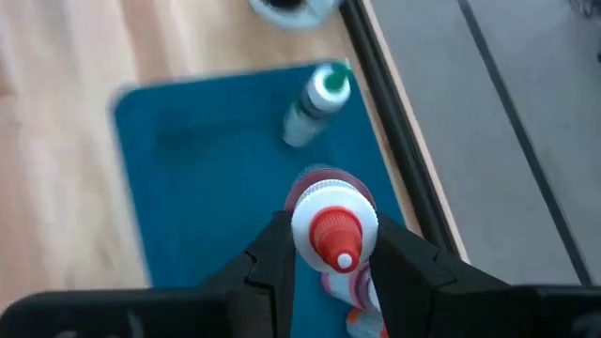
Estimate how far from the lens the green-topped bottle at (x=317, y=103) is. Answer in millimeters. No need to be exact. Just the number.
227
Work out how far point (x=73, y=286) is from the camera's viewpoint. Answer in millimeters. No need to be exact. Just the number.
229
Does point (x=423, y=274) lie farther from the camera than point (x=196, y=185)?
No.
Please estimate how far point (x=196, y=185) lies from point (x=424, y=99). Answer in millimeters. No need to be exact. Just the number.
1400
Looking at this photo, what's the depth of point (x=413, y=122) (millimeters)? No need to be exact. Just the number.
343
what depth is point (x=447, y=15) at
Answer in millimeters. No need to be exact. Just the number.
1654
